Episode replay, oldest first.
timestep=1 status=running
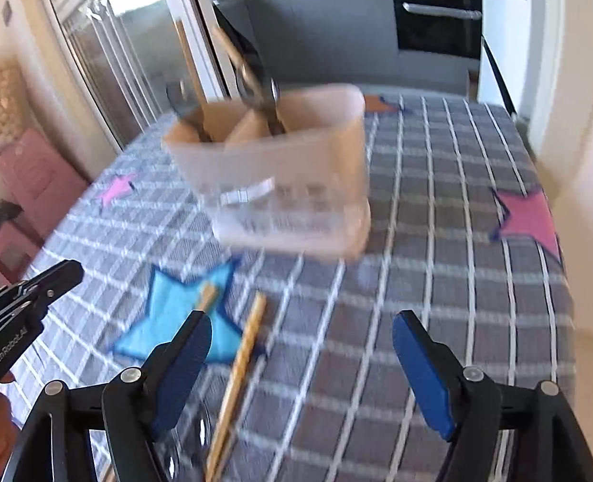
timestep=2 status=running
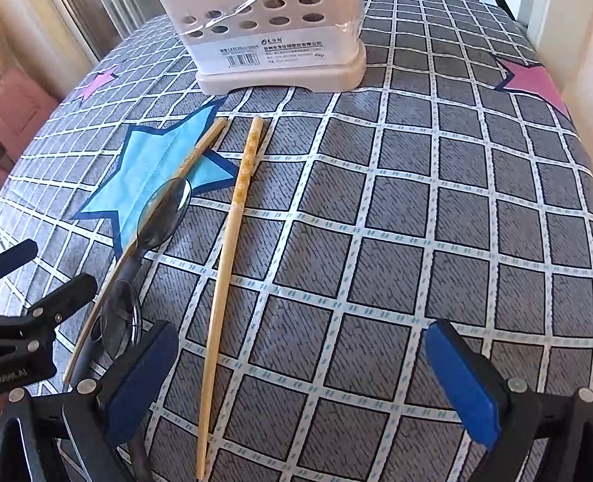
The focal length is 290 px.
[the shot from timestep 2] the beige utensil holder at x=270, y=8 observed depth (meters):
0.16
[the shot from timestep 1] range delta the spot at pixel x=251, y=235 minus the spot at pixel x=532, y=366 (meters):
0.11
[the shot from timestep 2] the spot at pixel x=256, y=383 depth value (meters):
0.13
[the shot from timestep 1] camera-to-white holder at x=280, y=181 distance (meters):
0.20
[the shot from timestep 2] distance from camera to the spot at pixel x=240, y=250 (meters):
0.17
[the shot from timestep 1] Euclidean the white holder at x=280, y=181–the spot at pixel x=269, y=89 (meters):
0.08
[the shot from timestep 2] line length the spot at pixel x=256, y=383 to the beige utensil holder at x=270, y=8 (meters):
0.23
